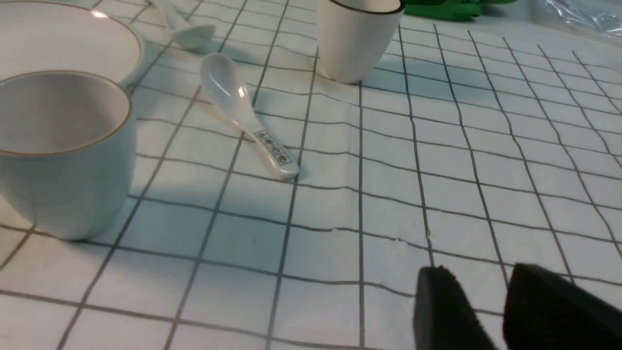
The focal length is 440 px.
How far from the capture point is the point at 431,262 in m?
0.286

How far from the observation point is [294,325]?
23.8cm

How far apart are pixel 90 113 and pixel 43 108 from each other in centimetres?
2.3

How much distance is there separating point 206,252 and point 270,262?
0.127 feet

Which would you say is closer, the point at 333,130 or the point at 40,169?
the point at 40,169

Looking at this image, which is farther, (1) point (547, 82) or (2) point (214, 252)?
(1) point (547, 82)

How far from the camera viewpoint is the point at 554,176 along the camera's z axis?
15.04 inches

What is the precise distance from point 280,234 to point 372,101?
0.192m

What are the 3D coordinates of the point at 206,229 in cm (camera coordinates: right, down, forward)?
(-7.1, 2.9, 27.4)

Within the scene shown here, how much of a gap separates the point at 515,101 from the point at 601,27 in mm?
362

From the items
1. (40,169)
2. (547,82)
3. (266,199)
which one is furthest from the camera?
(547,82)

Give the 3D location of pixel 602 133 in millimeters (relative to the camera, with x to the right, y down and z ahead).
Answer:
(289, -51, 454)

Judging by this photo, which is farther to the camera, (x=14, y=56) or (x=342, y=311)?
(x=14, y=56)

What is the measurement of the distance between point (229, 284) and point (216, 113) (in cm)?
16.4

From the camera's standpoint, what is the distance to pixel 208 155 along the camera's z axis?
32.5 cm

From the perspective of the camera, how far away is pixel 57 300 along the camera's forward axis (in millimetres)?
225

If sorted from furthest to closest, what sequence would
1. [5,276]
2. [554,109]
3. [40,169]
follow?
[554,109]
[5,276]
[40,169]

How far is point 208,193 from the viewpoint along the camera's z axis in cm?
29.6

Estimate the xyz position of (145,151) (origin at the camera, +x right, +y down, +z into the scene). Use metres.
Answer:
(-0.125, -0.022, 0.316)

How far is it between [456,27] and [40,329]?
1.869 feet

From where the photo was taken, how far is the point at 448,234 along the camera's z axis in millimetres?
308

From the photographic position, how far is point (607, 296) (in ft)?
0.957

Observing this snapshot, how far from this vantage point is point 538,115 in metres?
0.457
